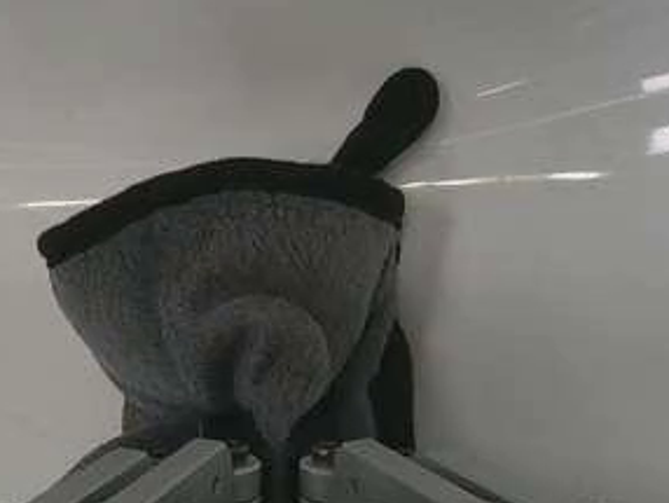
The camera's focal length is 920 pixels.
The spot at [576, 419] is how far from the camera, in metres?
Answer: 0.218 m, roughly.
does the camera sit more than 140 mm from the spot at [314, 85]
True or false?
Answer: True
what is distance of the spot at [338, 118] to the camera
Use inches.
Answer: About 10.2 in from the camera.
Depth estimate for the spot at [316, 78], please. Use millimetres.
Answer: It's roughly 255 mm from the lens.
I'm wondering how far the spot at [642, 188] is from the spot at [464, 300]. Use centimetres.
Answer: Straight line: 5.0 cm.
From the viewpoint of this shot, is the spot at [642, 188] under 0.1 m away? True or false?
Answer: False
